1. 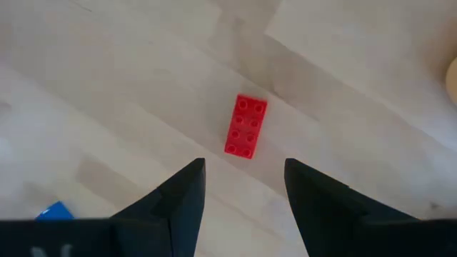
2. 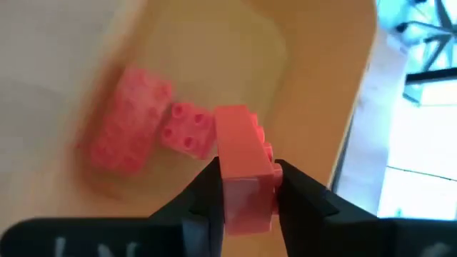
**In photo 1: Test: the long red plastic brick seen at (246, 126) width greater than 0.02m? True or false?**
true

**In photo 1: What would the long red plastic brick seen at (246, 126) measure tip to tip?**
0.065m end to end.

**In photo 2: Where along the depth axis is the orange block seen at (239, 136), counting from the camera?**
Close to 0.109m.

